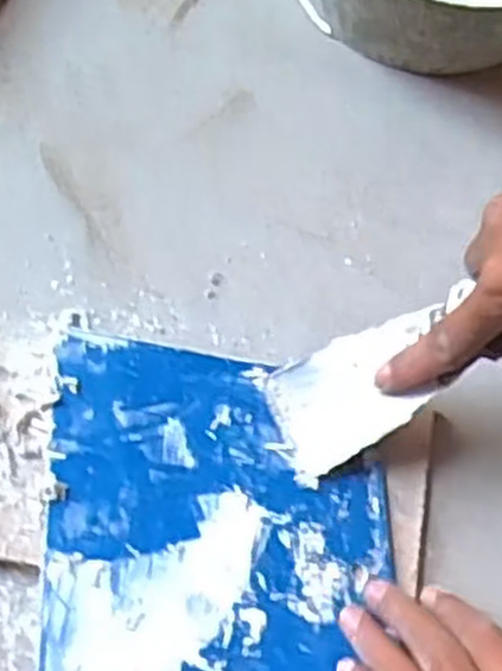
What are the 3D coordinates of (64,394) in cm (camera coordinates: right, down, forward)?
(-8.5, 2.7, 40.6)

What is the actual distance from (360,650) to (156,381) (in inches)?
5.62

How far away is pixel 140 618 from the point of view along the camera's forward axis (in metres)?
0.378

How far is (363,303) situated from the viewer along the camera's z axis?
44.6 cm

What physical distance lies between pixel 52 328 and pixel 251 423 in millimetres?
103

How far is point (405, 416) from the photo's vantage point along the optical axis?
0.385m

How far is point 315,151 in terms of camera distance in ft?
1.548

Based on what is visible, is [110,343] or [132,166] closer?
[110,343]

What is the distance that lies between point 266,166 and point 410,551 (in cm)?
20.5

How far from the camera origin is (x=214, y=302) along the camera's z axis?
442 mm

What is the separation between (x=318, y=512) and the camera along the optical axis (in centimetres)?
39.9

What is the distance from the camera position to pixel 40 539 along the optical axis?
0.387 m

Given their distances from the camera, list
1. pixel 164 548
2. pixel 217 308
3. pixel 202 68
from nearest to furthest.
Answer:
pixel 164 548, pixel 217 308, pixel 202 68

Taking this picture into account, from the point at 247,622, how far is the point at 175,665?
3.4cm

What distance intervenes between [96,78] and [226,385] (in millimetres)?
192

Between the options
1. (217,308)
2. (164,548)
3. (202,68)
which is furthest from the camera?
(202,68)

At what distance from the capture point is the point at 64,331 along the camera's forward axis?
41.9 cm

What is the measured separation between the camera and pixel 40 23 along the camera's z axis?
49.5 cm

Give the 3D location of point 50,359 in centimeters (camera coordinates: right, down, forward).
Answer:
(-9.3, 1.1, 41.2)

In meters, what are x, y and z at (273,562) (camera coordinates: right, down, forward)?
(0.010, 0.096, 0.391)

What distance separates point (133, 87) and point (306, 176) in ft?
0.358

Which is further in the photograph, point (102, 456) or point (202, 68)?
point (202, 68)

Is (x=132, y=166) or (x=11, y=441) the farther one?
(x=132, y=166)
